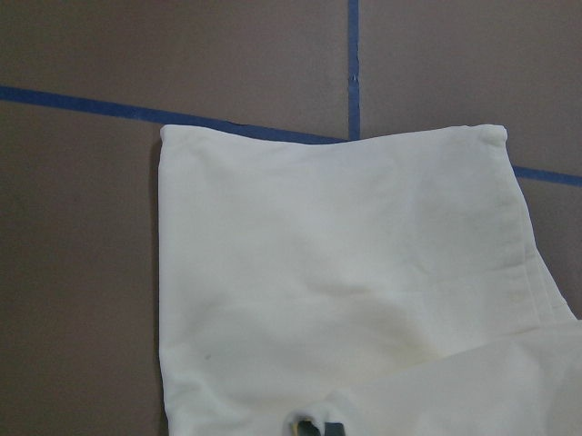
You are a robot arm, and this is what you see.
distance from camera to point (471, 117)?

About 378 mm.

Give me the range from the camera to point (171, 79).

About 312 mm.

Kindly provide the distance between point (319, 242) and point (527, 203).

About 203 mm.

Does the camera see point (527, 203) from a shorter distance than point (140, 129)?

Nope.

How far would I have to move to get from point (320, 136) to point (140, 129) in a straight line?

About 135 mm.

Please tell me the depth of point (319, 242) as seen from the camera.

About 315 mm.

